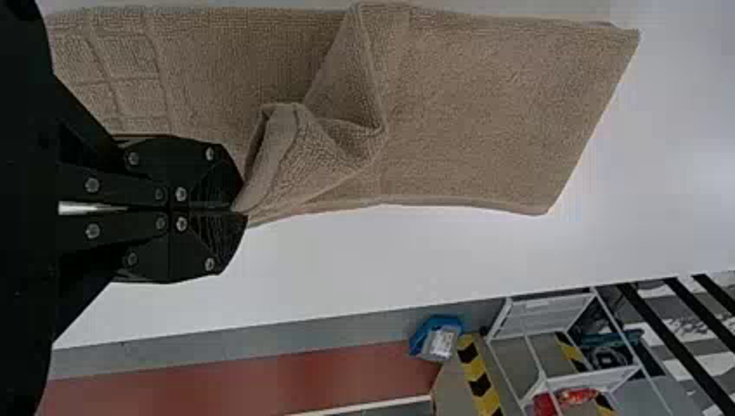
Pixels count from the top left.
**Which one is more distant from the lens: the towel near 503,113 or point 493,366?**
point 493,366

**Which one is more distant from the lens: point 481,370 or point 144,56?**
point 481,370

**Which one is more distant from the lens: point 201,370 or point 396,370?**
point 396,370

**Which one is more distant from the lens: point 354,61 or point 619,307?**
point 619,307

**How far is it from the towel near 503,113 over to point 144,56? A rough figure will do. Say it as you would aloud.**
twenty-eight centimetres

**Based on this photo, what's the distance between point 481,370 and point 493,366? A rough figure will do. Say it as you would aloud.**
seven centimetres

